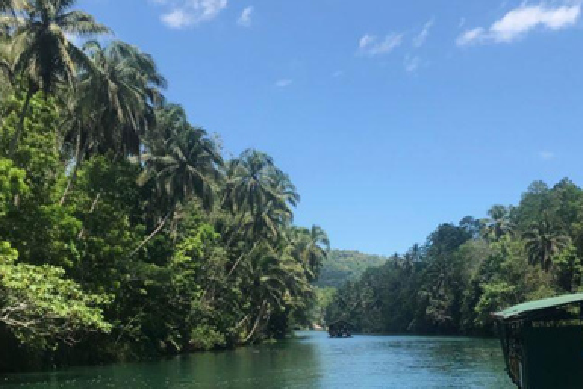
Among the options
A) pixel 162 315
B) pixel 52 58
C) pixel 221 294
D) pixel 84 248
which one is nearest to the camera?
pixel 52 58

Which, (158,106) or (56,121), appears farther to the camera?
(158,106)

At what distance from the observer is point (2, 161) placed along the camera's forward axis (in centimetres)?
3066

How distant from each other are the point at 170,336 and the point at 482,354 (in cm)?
2283

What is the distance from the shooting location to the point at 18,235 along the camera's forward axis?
34.3 metres

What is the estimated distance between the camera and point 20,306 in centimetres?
2797

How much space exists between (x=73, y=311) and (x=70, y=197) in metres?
15.0

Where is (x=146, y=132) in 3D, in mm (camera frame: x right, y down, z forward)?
(-9827, -4134, 50116)

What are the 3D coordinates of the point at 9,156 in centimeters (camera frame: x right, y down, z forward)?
(-1321, -169, 3510)

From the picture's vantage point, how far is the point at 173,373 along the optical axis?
35.6 metres

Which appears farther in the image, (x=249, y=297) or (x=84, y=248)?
(x=249, y=297)

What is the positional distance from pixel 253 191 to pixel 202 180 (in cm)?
1513

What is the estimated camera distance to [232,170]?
72.5m

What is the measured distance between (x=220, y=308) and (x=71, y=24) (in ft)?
114

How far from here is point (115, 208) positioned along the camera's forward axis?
45170mm

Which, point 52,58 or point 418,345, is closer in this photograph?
point 52,58

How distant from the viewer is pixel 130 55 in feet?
164

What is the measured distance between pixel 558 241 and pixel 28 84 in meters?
58.0

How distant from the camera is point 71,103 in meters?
43.2

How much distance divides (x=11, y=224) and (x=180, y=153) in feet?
68.0

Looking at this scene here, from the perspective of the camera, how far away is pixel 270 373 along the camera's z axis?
35.4 metres

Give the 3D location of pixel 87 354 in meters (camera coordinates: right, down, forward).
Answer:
(-11.88, 9.45, 41.99)

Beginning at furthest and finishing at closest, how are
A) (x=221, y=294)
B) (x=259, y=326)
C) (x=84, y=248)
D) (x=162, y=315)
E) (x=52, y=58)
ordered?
(x=259, y=326) → (x=221, y=294) → (x=162, y=315) → (x=84, y=248) → (x=52, y=58)
